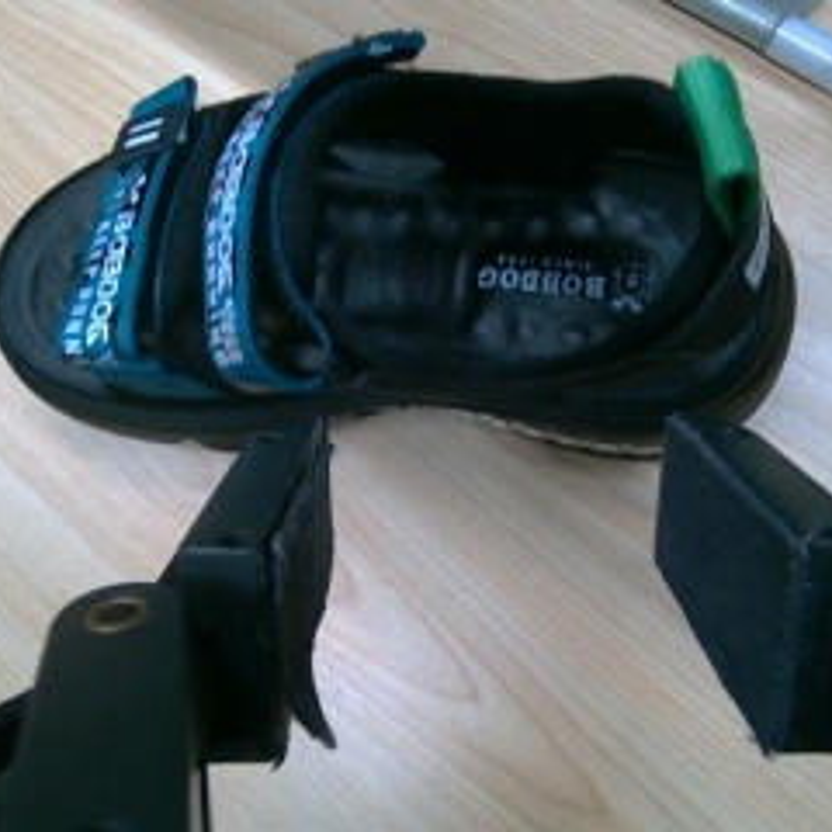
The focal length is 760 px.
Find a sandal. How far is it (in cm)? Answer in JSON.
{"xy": [379, 237], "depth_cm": 18.4}
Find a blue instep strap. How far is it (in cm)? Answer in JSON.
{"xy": [244, 164], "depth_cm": 12.1}
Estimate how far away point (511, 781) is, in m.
0.182
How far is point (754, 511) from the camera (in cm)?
7.8
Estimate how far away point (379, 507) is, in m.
0.198
